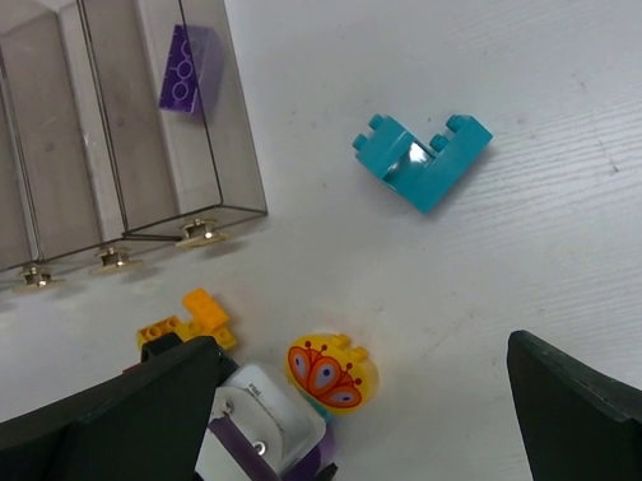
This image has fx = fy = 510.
Which way would you flick the purple lego at (194, 68), right or left from the camera's view, to widen its gap to the rounded yellow lego at (333, 370)?
(A) left
(B) right
A
If the camera were centred on the rounded yellow lego at (333, 370) and should pan to centre the purple lego at (194, 68), which pan direction would be an error, right or left?
(A) left
(B) right
B
Going from the top of the image toward the bottom, which do you get to later: the rounded yellow lego at (333, 370) or the purple lego at (194, 68)?
(A) the purple lego
(B) the rounded yellow lego
B
Using the usual image convention with the origin at the top-left corner, which has a greater row index: the purple lego at (194, 68) or the rounded yellow lego at (333, 370)?
(A) the purple lego
(B) the rounded yellow lego
B
